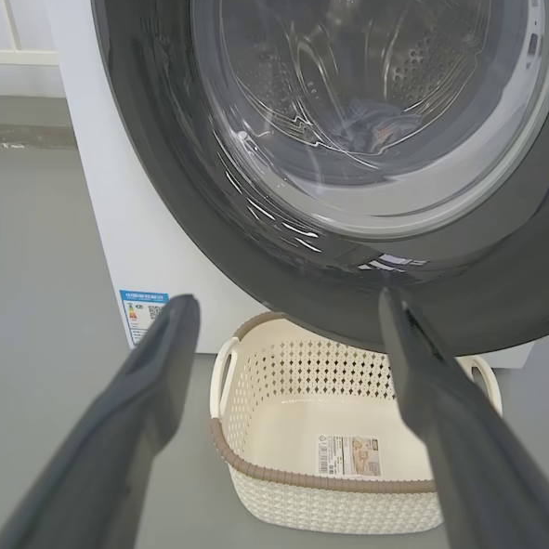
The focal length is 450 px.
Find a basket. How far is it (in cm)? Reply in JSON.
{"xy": [318, 445], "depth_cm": 54.0}
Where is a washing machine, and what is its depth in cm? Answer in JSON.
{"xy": [417, 95], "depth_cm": 45.0}
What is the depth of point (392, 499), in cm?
37.2
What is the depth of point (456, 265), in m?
0.336
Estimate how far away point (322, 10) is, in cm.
41.9
